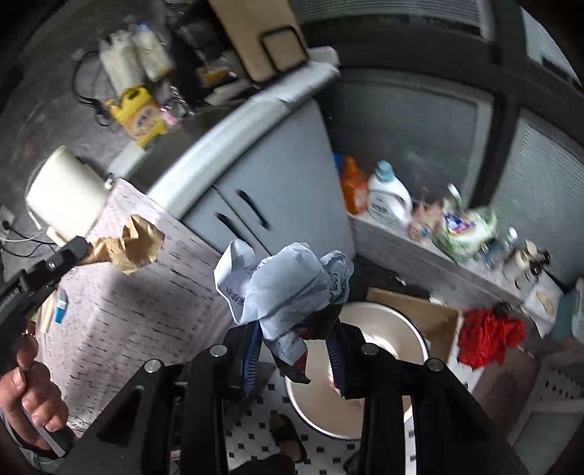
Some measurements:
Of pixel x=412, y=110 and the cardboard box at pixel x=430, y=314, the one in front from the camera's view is pixel x=412, y=110.
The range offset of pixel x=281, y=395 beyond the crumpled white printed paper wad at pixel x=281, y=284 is 837 millimeters.
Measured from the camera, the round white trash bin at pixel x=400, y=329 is 335 millimeters away.
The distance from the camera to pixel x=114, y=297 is 280 millimeters.
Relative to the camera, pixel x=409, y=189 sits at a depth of 689 millimeters.
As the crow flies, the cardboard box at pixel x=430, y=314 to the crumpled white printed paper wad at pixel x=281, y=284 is 687 millimeters.
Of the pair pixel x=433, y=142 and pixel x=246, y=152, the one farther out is pixel x=433, y=142.
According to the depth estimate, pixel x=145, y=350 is 354 millimeters from the camera.
